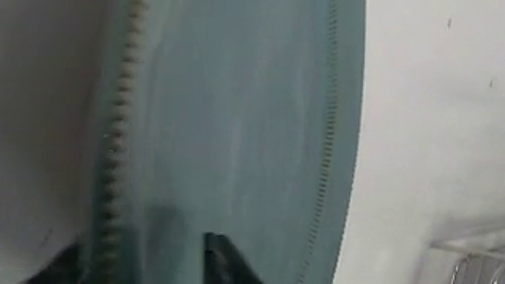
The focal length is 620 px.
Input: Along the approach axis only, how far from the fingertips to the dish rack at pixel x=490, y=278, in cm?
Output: 15.7 cm
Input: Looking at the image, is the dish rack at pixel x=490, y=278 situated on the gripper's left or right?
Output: right
